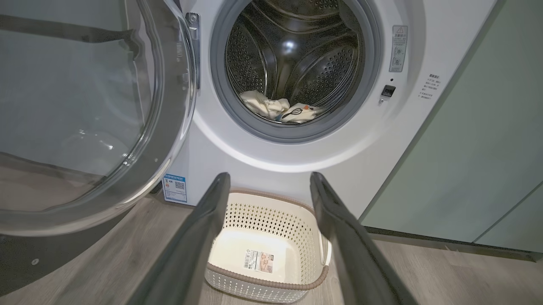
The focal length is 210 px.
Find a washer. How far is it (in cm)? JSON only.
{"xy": [203, 140], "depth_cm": 49.9}
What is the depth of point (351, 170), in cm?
51.4
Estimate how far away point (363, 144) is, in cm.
47.6
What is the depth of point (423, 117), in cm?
42.0
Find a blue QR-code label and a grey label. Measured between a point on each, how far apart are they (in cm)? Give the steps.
Blue QR-code label: pixel (175, 188), depth: about 61.2 cm
Grey label: pixel (398, 46), depth: about 36.5 cm
Offset in the image plane: about 59.5 cm
Depth offset = 61.2 - 36.5 = 24.7 cm
Distance = sqrt(offset in the image plane^2 + depth offset^2) = sqrt(59.5^2 + 24.7^2) = 64.4 cm
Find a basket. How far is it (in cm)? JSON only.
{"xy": [271, 283], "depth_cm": 38.7}
